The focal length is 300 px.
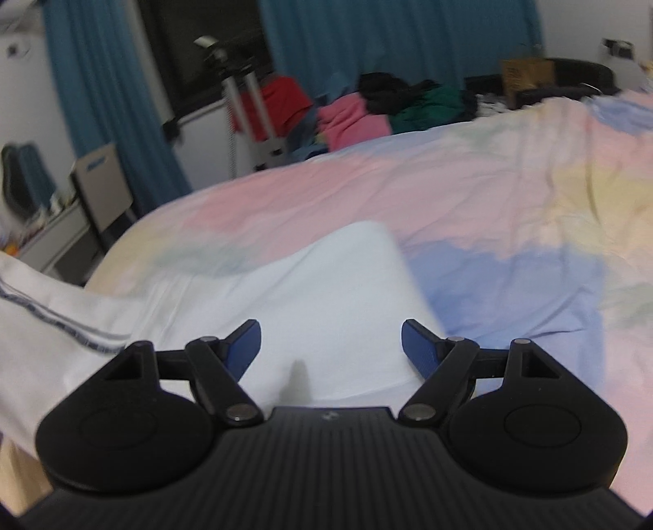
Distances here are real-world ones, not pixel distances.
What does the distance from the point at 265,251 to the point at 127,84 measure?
5.947 ft

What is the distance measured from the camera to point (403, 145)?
575 mm

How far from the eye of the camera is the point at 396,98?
1193 mm

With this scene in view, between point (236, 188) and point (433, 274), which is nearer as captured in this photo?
point (433, 274)

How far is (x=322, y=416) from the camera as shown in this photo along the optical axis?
57 millimetres

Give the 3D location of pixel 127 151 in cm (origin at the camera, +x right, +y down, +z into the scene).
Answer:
(-135.1, -68.9, 156.9)

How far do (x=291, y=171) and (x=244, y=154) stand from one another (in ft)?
4.14

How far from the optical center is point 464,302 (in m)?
0.26

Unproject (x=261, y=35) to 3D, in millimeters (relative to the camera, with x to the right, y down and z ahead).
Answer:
(-420, -1299, 1400)

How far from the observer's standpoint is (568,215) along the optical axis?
295 mm

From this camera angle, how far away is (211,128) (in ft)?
5.40

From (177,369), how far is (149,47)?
7.309 feet

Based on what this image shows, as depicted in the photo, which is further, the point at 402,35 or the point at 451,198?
the point at 402,35

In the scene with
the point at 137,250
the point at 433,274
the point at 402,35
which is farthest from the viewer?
the point at 402,35

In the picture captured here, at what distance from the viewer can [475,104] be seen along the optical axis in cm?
106.2

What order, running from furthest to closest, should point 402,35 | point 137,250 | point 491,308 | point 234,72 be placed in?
1. point 402,35
2. point 234,72
3. point 137,250
4. point 491,308

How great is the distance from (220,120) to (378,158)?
57.56 inches

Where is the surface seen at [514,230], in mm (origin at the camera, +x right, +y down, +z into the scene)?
(211, -30, 308)

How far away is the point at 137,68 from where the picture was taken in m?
1.30

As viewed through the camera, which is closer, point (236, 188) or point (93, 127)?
point (236, 188)

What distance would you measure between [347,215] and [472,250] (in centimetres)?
19.1

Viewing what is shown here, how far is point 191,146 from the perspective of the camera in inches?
67.07

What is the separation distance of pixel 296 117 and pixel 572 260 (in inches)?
51.19
